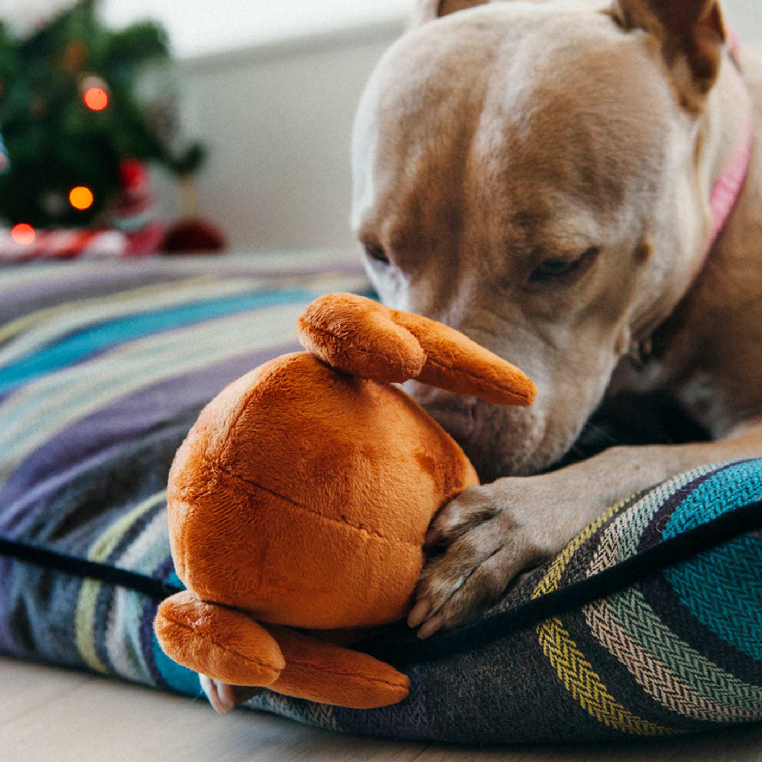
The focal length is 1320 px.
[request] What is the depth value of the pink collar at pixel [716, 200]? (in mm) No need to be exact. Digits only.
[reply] 680
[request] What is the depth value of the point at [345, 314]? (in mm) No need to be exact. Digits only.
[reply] 455
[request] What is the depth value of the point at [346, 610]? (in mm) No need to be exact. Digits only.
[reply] 466
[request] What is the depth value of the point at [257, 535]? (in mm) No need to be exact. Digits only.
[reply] 448
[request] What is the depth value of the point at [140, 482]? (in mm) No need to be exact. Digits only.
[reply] 616
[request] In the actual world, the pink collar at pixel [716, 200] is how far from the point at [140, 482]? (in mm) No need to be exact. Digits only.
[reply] 323
